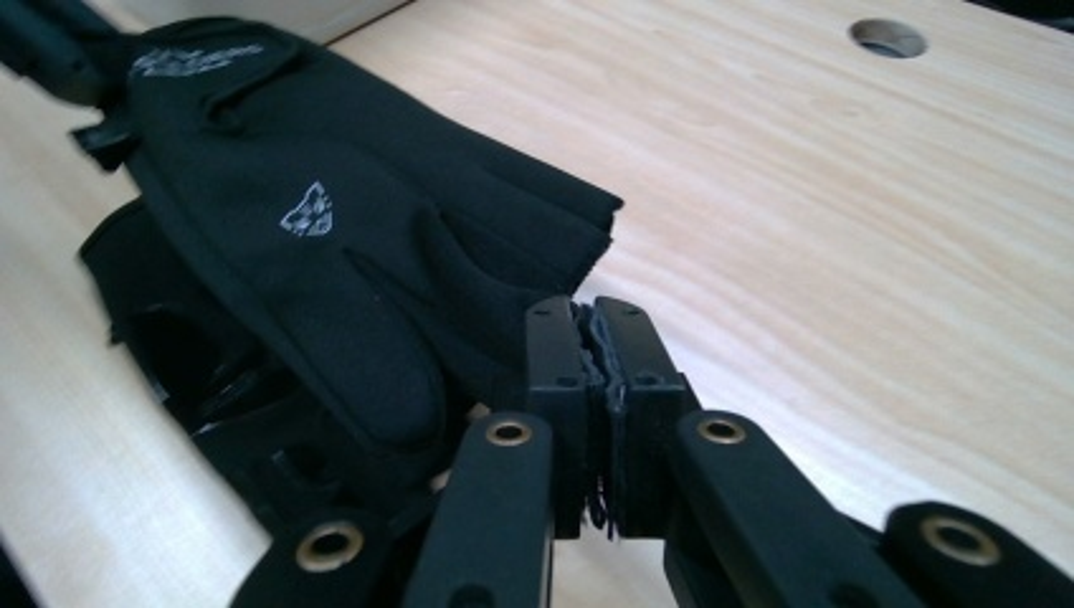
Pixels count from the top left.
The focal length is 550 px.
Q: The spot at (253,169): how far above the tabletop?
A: ~8.7 centimeters.
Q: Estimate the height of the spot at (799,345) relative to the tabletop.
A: ~0.0 centimeters.
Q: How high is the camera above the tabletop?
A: ~19.9 centimeters.
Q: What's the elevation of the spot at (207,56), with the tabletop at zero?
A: ~9.7 centimeters.
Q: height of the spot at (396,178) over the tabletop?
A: ~8.4 centimeters.
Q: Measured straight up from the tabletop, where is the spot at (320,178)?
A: ~8.4 centimeters.
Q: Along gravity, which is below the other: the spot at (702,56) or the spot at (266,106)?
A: The spot at (702,56).
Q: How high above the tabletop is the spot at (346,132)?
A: ~8.6 centimeters.
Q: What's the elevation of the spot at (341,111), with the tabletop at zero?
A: ~8.7 centimeters.
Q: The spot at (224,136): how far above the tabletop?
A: ~9.1 centimeters.
